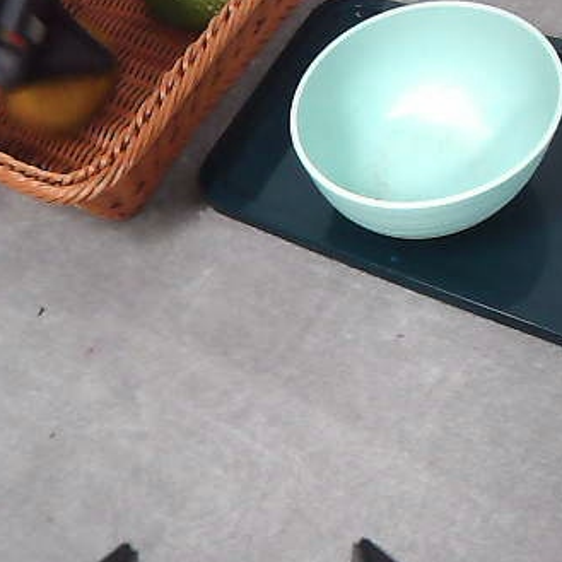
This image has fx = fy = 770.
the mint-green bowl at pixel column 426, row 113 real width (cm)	12
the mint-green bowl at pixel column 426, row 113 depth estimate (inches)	16
